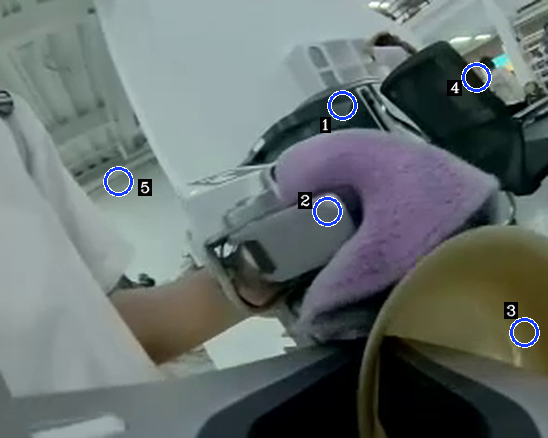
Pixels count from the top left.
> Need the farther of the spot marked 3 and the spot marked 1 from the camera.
the spot marked 1
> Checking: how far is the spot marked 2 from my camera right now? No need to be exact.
11 centimetres
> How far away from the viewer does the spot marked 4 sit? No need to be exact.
64 centimetres
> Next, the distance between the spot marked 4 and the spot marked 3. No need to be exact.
86 centimetres
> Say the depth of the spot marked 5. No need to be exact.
405 centimetres
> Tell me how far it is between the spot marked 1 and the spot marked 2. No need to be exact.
103 centimetres
